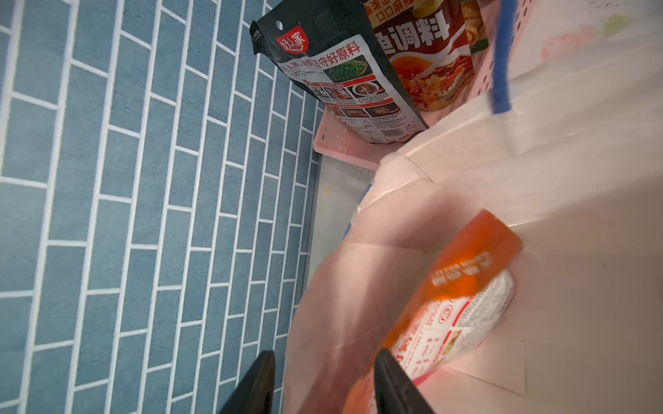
- What depth would a depth sensor at the camera report for pixel (x=508, y=326) in meters?
- approximately 0.280 m
- What depth does the camera see pixel (x=487, y=356) at in meters?
- approximately 0.291 m
- Estimate the camera's range to pixel (x=536, y=16). Use meters.
- approximately 0.300 m
- Please verify whether the lens is less than 0.13 m from pixel (x=57, y=326). Write 1 for yes and 0 for no.
- 0
